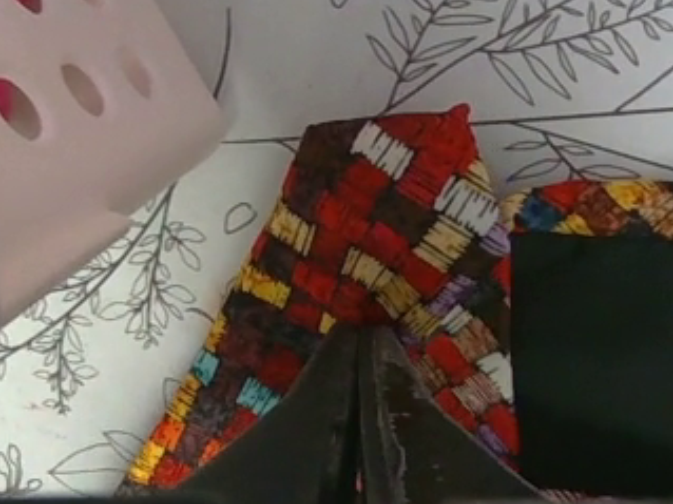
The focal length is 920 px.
Q1. What distance is the surface at x=317, y=327 from the camera at? Tell me briefly.
A1. Close to 15.4cm.

Q2. How far from the camera would you say the surface at x=186, y=131 is? Tell me briefly.
A2. Maybe 13.5cm.

Q3. Let me check the distance from the surface at x=87, y=416 to the surface at x=317, y=327. Tell me briefly.
A3. They're about 5.6cm apart.

Q4. What depth does the camera see the surface at x=247, y=169 at? Tell me briefly.
A4. I'd estimate 15.5cm.

Q5. The surface at x=241, y=3 is less than 30cm from camera, true? Return a boolean.
A5. true

Q6. If I'm looking through this camera, how far away is the surface at x=526, y=190? Tell me briefly.
A6. That's 14.3cm.

